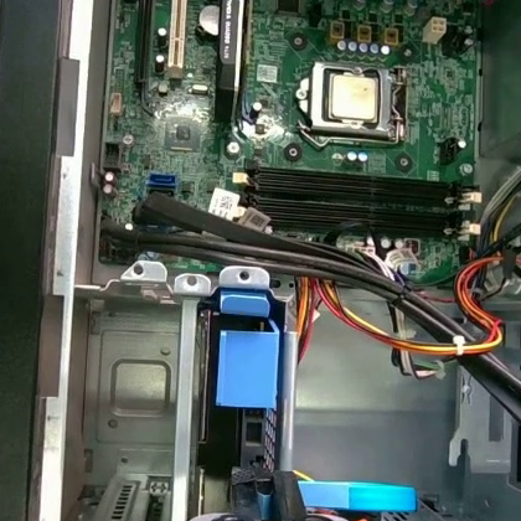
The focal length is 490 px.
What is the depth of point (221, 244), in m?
0.240
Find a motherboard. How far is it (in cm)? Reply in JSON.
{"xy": [297, 114], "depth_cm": 31.8}
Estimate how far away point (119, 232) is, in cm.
26.8
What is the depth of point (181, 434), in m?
0.167
